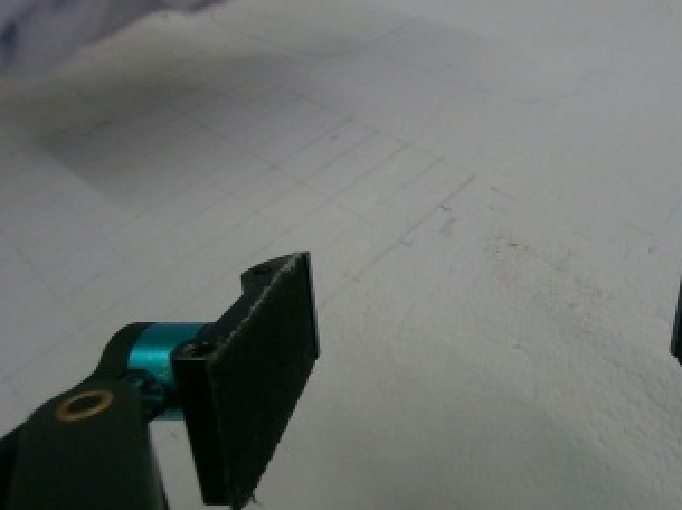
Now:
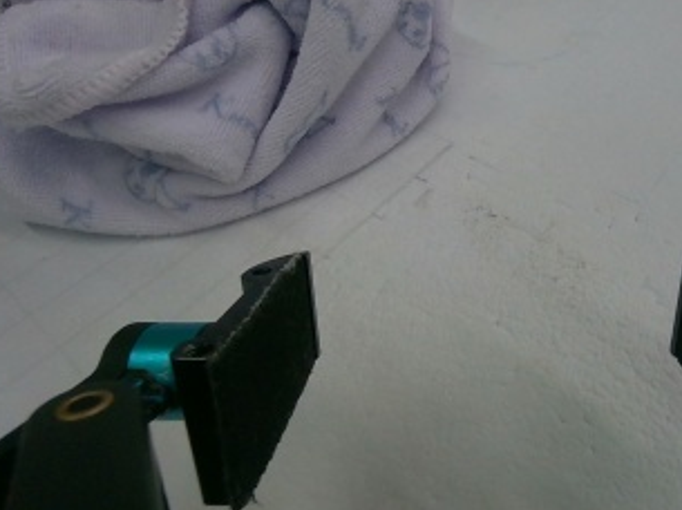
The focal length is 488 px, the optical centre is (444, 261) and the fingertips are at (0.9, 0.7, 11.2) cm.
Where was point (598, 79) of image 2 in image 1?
[614, 116]
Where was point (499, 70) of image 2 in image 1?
[519, 106]
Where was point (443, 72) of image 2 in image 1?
[465, 108]
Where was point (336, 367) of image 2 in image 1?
[365, 384]
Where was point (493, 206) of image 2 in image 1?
[513, 236]
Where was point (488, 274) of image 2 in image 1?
[508, 299]
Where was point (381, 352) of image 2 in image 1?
[407, 371]
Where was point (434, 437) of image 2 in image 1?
[457, 452]
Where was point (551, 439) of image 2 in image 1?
[567, 457]
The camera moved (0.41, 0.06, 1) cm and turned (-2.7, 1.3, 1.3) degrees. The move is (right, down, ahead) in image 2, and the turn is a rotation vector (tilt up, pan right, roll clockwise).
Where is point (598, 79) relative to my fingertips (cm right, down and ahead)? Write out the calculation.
In image 1: (614, 116)
Lens distortion: small
With the camera's turn undone = (614, 116) rotated by (2.7, -1.3, -1.3) degrees = (601, 88)
Disparity in y = 88 - 79 = 9 px, too small to triangulate
Depth by eye ≈ 22.2 cm
Right of the camera = (x - centre x) · depth / focal length = (598 - 444) · 22.2 / 488 = 7.0 cm
Down from the camera = (y - centre y) · depth / focal length = (79 - 261) · 22.2 / 488 = -8.3 cm
From the fingertips = (right, down, depth) - fingertips = (7.0, -8.3, 22.2) - (0.9, 0.7, 11.2) = (6.1, -9.0, 11.0) cm
Between the fingers? no
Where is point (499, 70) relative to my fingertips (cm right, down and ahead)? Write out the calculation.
In image 1: (519, 106)
Lens distortion: small
With the camera's turn undone = (519, 106) rotated by (2.7, -1.3, -1.3) degrees = (505, 79)
Disparity in y = 79 - 70 = 9 px, too small to triangulate
Depth by eye ≈ 23.0 cm
Right of the camera = (x - centre x) · depth / focal length = (499 - 444) · 23.0 / 488 = 2.6 cm
Down from the camera = (y - centre y) · depth / focal length = (70 - 261) · 23.0 / 488 = -9.0 cm
From the fingertips = (right, down, depth) - fingertips = (2.6, -9.0, 23.0) - (0.9, 0.7, 11.2) = (1.7, -9.7, 11.8) cm
Between the fingers? no
